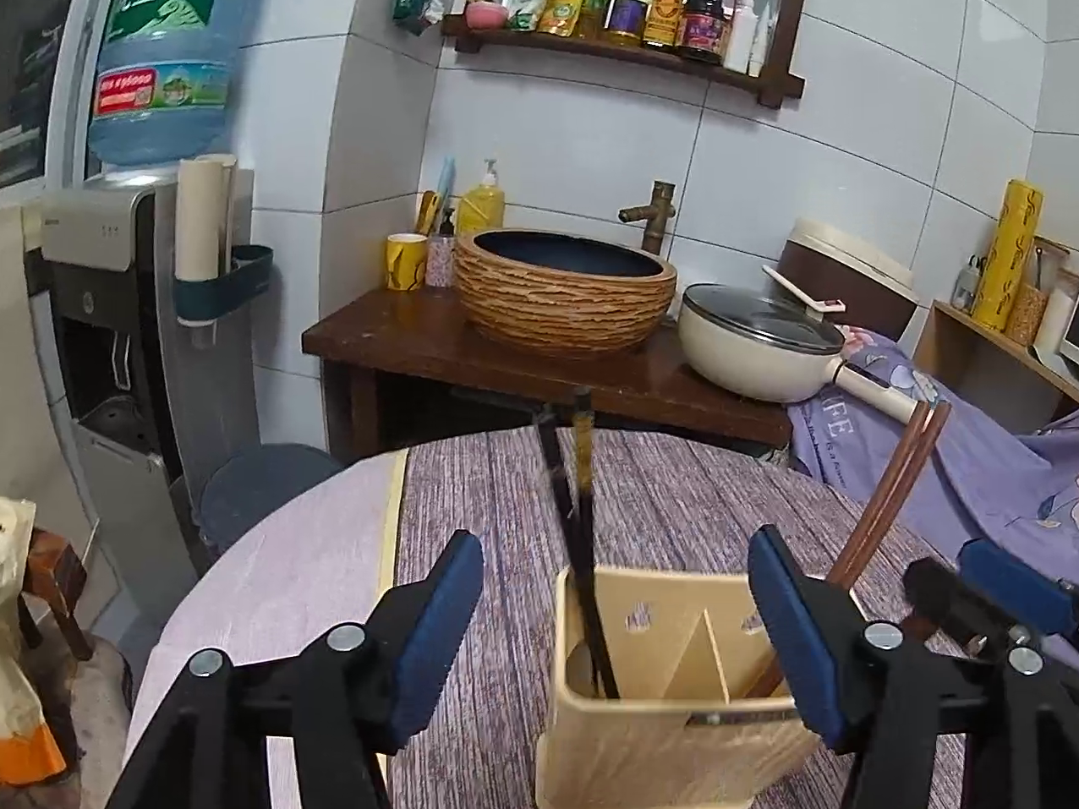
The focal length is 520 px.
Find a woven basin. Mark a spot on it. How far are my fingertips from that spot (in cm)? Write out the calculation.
Where the fingertips would meet: at (616, 535), depth ≈ 13.1 cm
Woven basin: at (563, 288), depth ≈ 71.9 cm
Ahead = object depth - fingertip depth = 71.9 - 13.1 = 58.8 cm
Right of the fingertips ≈ -7.6 cm
Down from the fingertips ≈ -19.2 cm
Total distance = √(ahead² + right² + down²) = √(58.8² + (-7.6)² + (-19.2)²) = 62.3 cm
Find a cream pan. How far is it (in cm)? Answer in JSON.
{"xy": [762, 347], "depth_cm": 73.1}
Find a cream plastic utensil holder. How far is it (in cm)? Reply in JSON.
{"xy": [660, 745], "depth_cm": 17.3}
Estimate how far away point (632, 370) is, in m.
0.82
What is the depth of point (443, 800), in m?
0.21
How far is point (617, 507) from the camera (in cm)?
50.0
